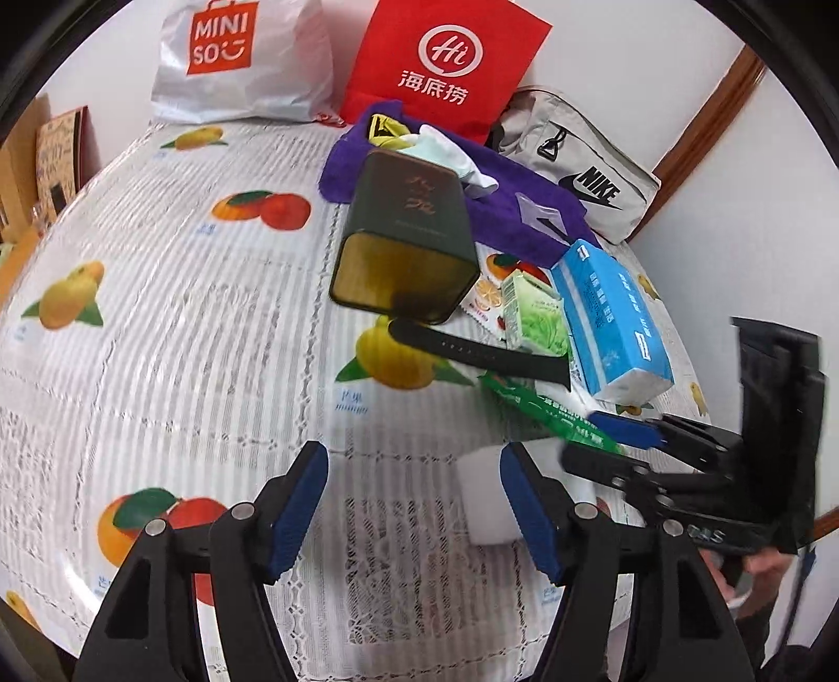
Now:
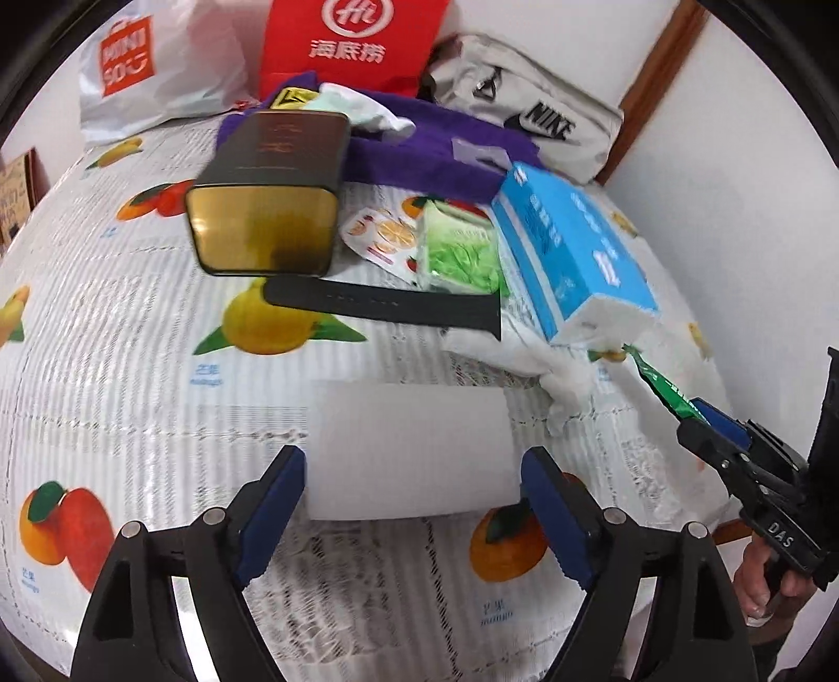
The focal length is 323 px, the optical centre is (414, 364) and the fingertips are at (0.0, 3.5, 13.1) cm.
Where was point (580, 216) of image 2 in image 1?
[626, 295]
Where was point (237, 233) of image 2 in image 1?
[380, 278]
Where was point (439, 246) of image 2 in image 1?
[529, 315]
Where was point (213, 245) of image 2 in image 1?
[353, 283]
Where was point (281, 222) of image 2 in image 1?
[423, 279]
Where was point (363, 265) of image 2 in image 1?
[465, 319]
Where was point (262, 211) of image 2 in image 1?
[411, 267]
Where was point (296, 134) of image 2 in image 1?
[432, 193]
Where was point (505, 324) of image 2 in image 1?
[571, 381]
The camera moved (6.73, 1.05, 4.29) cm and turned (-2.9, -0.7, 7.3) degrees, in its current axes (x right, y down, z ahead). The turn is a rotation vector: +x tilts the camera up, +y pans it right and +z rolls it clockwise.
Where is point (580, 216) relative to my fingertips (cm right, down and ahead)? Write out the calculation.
Match in image 1: (626, 295)
Lens distortion: too large to triangulate
Estimated depth: about 20.4 cm
Right of the camera: about 12.7 cm
Down from the camera: about -11.3 cm
Offset = (right, down, depth) - fingertips = (12.7, -11.3, 20.4) - (0.0, 3.5, 13.1) = (12.7, -14.8, 7.3) cm
Between the fingers? no
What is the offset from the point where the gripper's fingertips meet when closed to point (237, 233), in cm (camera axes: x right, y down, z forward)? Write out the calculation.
Match in image 1: (380, 278)
Lens distortion: too large to triangulate
Estimated depth: about 13.8 cm
Right of the camera: about -9.1 cm
Down from the camera: about -6.7 cm
Offset = (right, down, depth) - fingertips = (-9.1, -6.7, 13.8) - (0.0, 3.5, 13.1) = (-9.1, -10.2, 0.7) cm
Between the fingers? no
